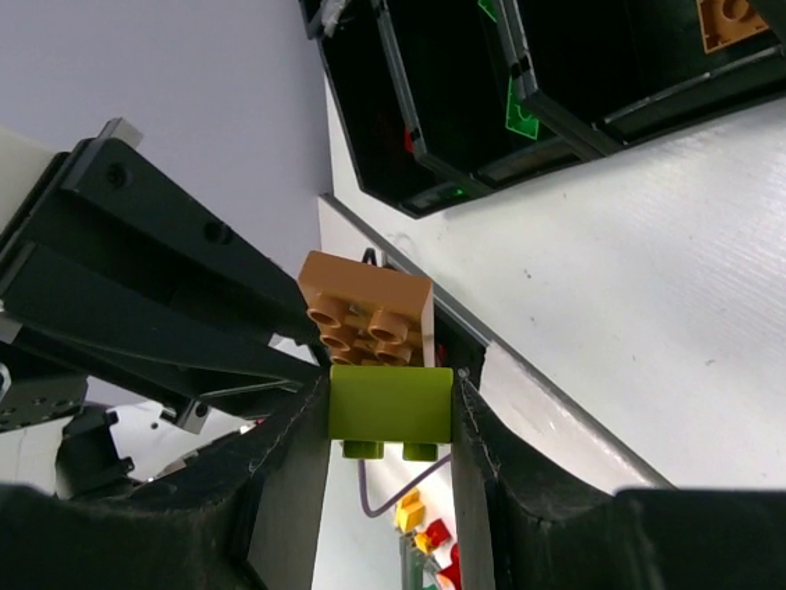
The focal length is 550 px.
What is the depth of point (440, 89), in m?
0.39
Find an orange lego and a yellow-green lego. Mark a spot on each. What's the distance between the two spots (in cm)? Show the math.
Orange lego: at (729, 20), depth ≈ 24.6 cm
Yellow-green lego: at (380, 405), depth ≈ 13.9 cm
Offset in the image plane ≈ 22.0 cm
Depth offset = 24.6 − 13.9 = 10.7 cm
Total distance = √(offset in the image plane² + depth offset²) = √(22.0² + 10.7²) = 24.5 cm
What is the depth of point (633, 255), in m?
0.36
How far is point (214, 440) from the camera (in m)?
0.53
